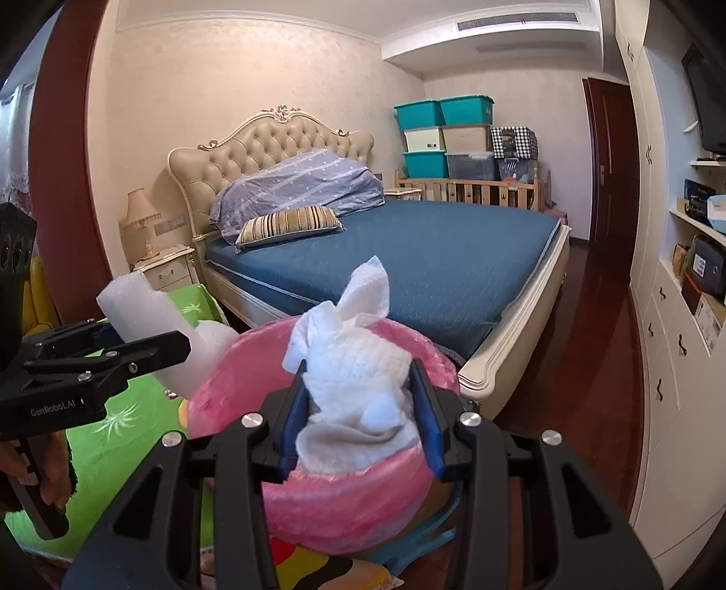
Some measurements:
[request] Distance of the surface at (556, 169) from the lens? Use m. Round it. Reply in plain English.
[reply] It's 2.6 m away.
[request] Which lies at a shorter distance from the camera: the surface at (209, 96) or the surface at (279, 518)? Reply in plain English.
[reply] The surface at (279, 518), it seems.
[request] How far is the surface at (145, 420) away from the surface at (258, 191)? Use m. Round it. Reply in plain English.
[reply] Around 1.7 m.
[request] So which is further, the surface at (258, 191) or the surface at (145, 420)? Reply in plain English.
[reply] It would be the surface at (258, 191).
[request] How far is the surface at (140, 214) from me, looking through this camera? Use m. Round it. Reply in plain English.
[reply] Maybe 1.4 m.
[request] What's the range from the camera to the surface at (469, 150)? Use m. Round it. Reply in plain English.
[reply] The depth is 2.6 m.
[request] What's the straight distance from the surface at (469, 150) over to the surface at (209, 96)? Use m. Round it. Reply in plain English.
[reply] Around 2.6 m.
